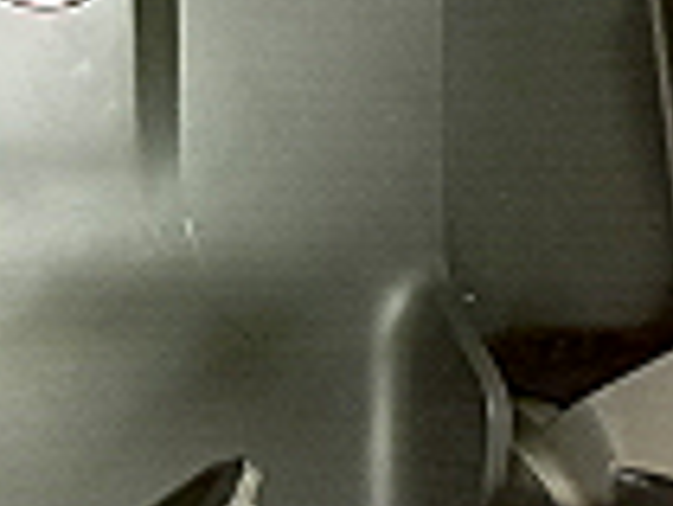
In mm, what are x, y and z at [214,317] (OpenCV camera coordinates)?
(-50, 26, 234)

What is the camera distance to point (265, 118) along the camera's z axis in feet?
0.79

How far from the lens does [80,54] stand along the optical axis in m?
0.21

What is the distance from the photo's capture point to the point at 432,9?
10.68 inches

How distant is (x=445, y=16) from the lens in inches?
12.65

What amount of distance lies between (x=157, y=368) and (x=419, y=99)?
0.545ft

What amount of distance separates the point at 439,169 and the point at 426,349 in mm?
83

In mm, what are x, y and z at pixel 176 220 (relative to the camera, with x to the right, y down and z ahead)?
(-65, -13, 228)

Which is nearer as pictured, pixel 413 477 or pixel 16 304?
pixel 16 304

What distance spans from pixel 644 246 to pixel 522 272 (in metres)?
0.09

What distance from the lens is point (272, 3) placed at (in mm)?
243

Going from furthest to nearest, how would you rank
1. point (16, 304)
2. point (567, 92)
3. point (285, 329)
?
1. point (567, 92)
2. point (285, 329)
3. point (16, 304)

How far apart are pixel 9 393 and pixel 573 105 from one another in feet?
1.07

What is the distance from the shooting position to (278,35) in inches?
9.60

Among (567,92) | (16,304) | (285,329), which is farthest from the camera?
(567,92)

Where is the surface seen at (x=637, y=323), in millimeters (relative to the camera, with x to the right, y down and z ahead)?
(181, 43, 352)

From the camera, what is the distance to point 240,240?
238 mm

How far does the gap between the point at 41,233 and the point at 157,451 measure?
97mm

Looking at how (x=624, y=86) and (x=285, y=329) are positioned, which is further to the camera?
(x=624, y=86)

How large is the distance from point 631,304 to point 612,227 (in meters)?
0.05

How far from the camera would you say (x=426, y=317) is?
0.26 meters

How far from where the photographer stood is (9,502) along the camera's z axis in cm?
20.6

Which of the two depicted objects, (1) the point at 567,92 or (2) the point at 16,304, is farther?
(1) the point at 567,92
